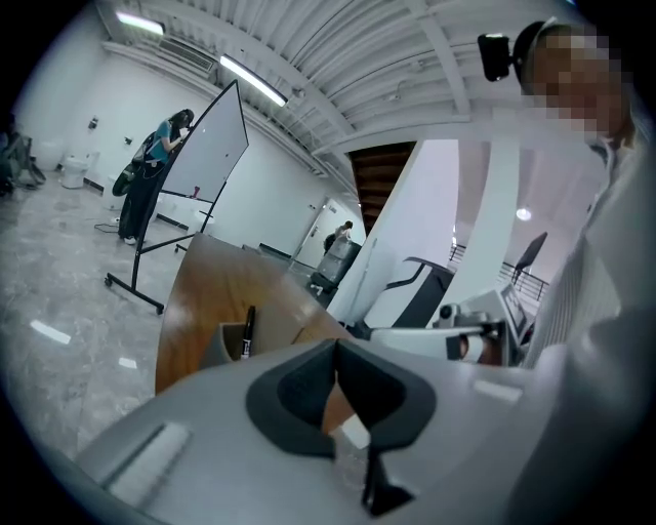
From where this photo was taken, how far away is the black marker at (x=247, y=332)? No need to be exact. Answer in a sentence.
The z-distance from the camera to the black marker at (x=247, y=332) is 20cm.
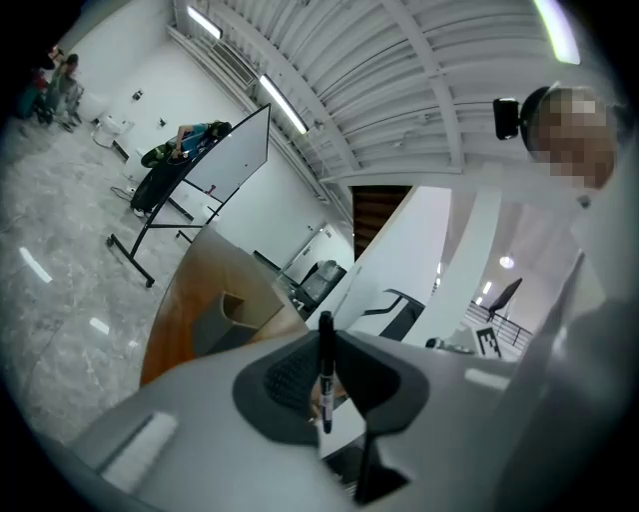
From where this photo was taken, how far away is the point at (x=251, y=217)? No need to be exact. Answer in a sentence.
The z-distance from the camera to the point at (x=251, y=217) is 313cm.
